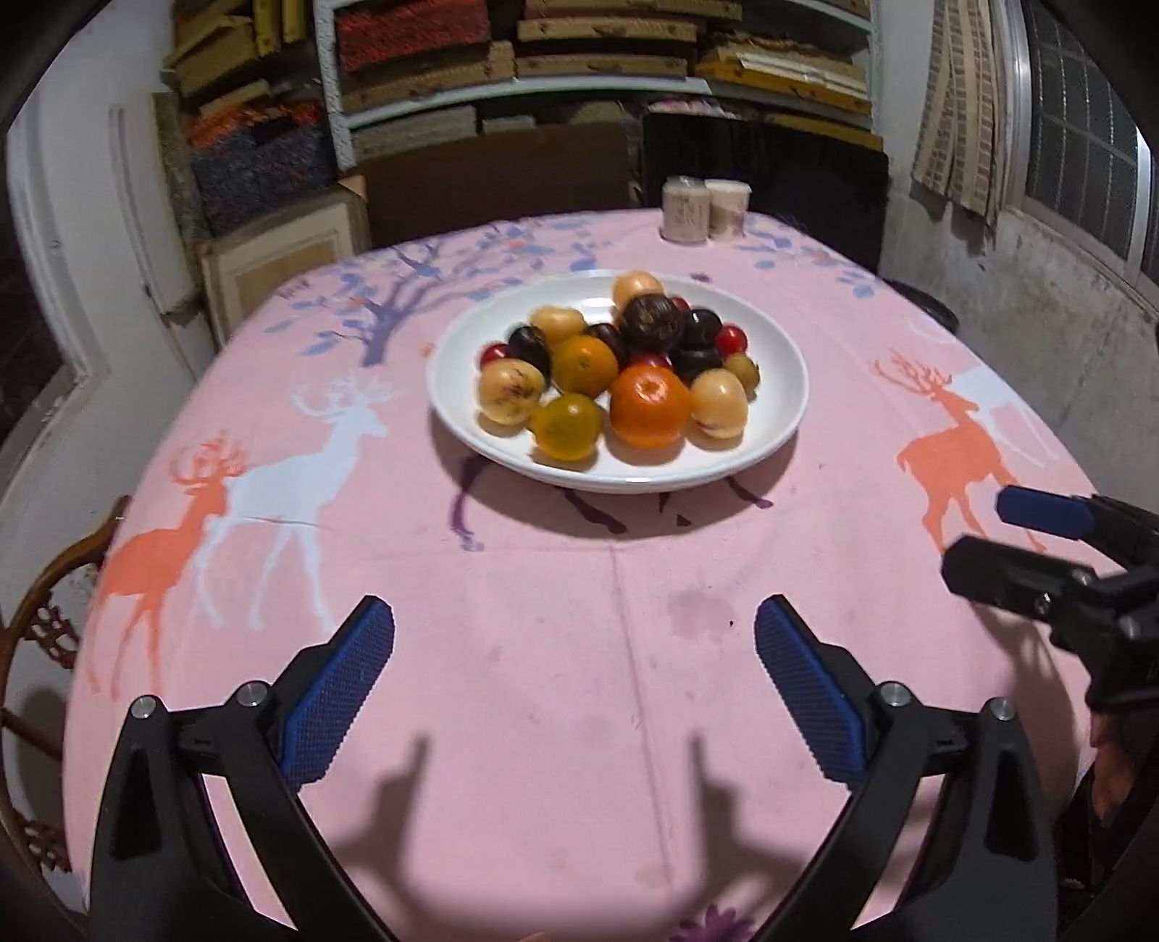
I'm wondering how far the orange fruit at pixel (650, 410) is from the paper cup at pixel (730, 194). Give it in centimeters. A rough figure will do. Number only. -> 48
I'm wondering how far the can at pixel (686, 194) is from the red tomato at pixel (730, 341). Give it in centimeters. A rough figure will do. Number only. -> 34
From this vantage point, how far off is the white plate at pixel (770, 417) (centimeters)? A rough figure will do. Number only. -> 26
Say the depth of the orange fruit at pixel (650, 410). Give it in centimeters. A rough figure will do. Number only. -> 23
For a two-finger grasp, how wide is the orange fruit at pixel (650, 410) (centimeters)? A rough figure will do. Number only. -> 5
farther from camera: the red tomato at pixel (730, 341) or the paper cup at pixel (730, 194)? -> paper cup
